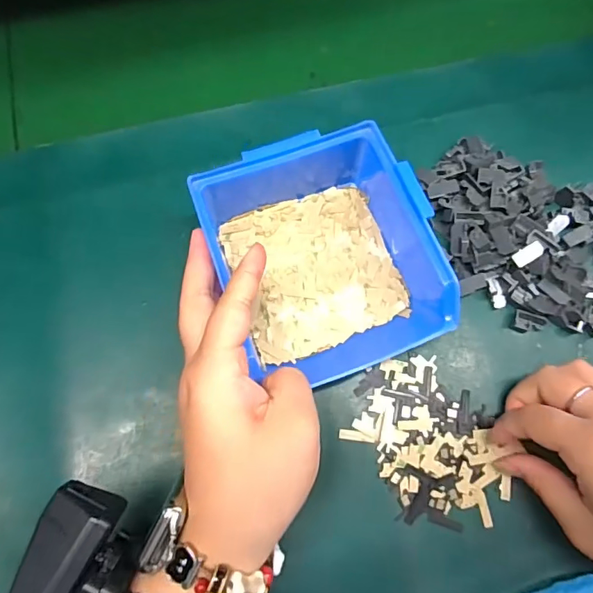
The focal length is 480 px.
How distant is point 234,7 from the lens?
430 millimetres

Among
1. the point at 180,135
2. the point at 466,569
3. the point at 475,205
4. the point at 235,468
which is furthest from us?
the point at 180,135

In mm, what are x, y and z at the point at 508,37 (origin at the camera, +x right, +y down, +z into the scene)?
(182, -222, 389)

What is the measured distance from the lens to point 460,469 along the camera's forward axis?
0.972ft

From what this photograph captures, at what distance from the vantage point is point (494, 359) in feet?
1.046

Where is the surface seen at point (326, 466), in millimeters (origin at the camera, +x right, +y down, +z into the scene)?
(18, 100, 296)

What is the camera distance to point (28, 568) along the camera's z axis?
0.215 meters

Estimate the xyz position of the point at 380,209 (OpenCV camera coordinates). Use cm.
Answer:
(6.1, -6.3, 34.2)

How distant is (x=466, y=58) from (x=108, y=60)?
29.2cm

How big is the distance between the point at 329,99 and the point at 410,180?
0.138 metres

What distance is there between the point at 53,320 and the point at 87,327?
2.4cm

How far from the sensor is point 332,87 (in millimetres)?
376

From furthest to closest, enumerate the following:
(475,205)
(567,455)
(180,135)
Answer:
1. (180,135)
2. (475,205)
3. (567,455)

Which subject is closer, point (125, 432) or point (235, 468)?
point (235, 468)

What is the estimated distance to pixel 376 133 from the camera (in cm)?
28.8

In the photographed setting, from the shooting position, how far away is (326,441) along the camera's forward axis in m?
0.300

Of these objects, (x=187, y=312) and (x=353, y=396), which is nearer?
(x=187, y=312)

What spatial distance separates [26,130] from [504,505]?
42.3 cm

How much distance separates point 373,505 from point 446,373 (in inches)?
3.61

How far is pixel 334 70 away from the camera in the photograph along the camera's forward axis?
387 mm

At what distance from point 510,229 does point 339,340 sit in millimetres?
140

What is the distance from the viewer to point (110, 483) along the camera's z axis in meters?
0.295
